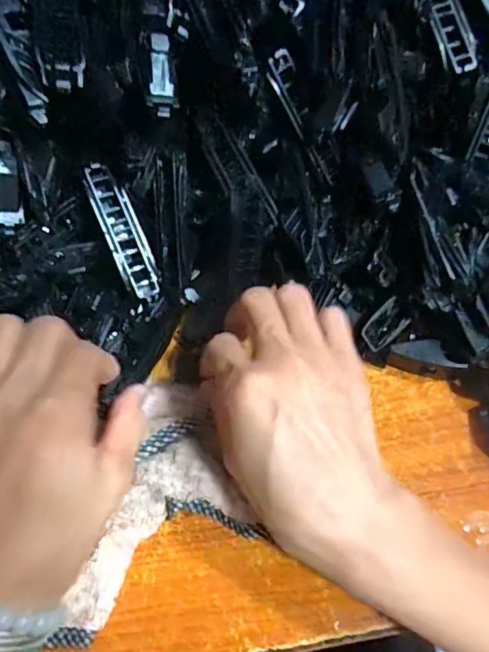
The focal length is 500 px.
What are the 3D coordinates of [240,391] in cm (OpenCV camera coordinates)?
(-0.2, 2.7, 20.5)

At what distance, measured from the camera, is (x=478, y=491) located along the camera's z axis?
25.7 cm

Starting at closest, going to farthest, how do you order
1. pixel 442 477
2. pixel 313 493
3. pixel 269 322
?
pixel 313 493 → pixel 269 322 → pixel 442 477

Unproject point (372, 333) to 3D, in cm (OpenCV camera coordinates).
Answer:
(7.1, 0.4, 28.0)

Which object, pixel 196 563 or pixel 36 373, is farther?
pixel 196 563

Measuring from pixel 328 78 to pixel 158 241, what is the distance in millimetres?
130

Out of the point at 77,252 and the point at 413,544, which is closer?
the point at 413,544

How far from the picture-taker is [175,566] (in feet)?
0.815

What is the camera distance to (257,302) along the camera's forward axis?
9.30 inches

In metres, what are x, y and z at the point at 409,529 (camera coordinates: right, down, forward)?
(0.068, 0.084, 0.206)

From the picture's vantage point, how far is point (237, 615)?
0.781 ft

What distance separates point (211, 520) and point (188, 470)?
0.033 metres

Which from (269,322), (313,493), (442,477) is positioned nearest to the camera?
(313,493)

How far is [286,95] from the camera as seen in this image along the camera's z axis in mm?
270

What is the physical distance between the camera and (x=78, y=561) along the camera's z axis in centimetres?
19.3

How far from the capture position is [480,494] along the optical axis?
25.7 centimetres

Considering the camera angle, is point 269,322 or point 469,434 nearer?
point 269,322

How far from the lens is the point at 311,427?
8.04 inches

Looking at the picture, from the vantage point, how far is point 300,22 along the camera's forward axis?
0.267 meters

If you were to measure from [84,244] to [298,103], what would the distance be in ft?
0.467

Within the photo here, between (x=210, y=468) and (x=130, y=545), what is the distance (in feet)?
0.180

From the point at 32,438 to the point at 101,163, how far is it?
15.3 cm

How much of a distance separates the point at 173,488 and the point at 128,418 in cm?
4.0
